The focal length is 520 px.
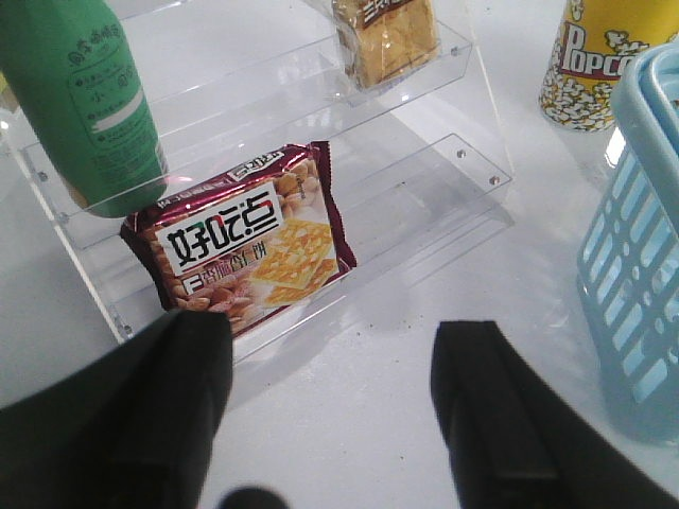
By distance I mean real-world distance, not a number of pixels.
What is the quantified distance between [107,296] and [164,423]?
1.266ft

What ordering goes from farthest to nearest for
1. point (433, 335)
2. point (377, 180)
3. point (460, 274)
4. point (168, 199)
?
point (377, 180) > point (460, 274) > point (433, 335) > point (168, 199)

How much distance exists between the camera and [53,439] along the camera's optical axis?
0.070 meters

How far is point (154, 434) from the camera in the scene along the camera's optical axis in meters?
0.077

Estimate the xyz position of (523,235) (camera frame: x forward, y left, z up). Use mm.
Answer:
(472, -166, -4)

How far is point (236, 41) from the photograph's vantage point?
0.667 meters

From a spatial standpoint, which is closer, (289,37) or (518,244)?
(518,244)

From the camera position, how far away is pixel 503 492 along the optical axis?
71 mm

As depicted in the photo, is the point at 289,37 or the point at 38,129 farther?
the point at 289,37

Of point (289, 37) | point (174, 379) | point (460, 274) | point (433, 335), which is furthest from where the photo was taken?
point (289, 37)

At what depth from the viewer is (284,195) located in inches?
13.75

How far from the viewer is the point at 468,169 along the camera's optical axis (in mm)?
526

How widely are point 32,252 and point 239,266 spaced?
22.4cm

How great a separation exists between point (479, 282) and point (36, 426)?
15.79 inches

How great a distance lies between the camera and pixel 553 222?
0.483 m

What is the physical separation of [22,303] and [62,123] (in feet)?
0.678

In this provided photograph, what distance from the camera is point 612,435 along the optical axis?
362mm

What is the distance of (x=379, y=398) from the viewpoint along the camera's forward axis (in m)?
0.375

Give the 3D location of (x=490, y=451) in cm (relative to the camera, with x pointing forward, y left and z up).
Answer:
(7.5, -2.1, -3.2)

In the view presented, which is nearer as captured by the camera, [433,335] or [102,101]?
[102,101]

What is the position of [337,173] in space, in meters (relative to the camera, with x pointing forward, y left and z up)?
(0.521, 0.003, 0.058)

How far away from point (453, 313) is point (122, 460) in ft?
1.217

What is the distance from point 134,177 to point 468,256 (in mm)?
280
